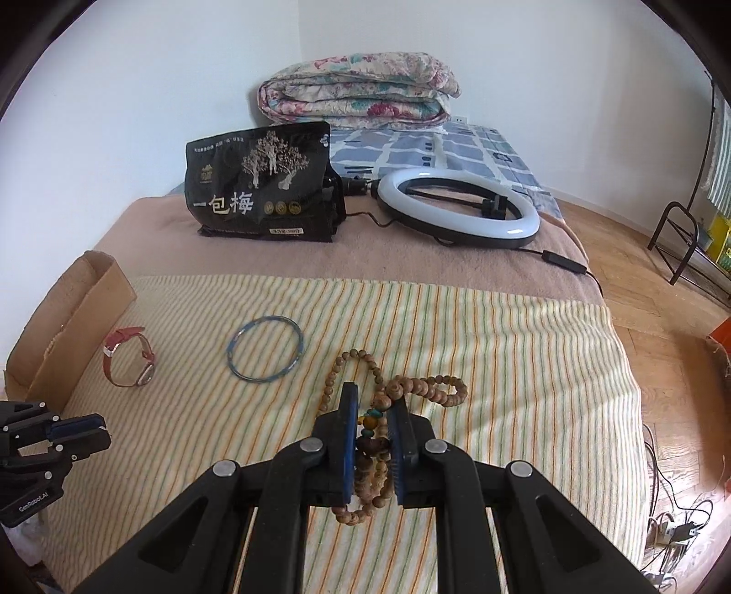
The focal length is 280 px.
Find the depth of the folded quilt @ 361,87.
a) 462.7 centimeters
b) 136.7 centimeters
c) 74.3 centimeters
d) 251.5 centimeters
c) 74.3 centimeters
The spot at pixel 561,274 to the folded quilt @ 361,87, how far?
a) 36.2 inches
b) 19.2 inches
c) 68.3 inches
a) 36.2 inches
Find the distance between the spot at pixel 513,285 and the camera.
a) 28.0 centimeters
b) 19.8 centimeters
a) 28.0 centimeters
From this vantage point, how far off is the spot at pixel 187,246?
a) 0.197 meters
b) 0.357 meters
b) 0.357 meters
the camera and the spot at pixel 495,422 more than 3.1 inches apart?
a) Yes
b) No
a) Yes
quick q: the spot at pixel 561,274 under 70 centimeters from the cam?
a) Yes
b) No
a) Yes
